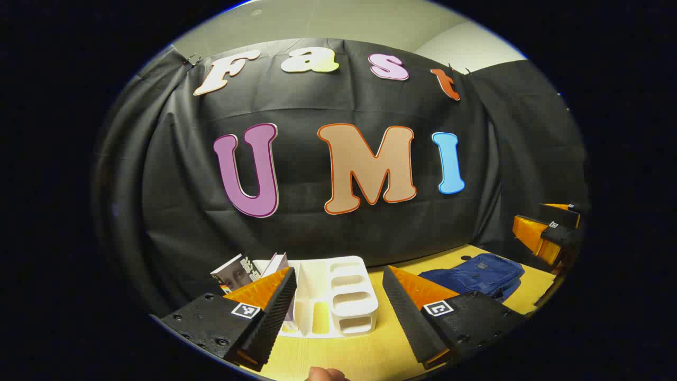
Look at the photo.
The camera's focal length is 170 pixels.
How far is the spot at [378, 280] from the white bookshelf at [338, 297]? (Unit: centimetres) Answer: 33.6
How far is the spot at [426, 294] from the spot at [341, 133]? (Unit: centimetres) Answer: 48.2
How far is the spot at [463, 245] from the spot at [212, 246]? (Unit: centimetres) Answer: 122.4
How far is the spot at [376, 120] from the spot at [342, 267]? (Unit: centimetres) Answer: 54.7
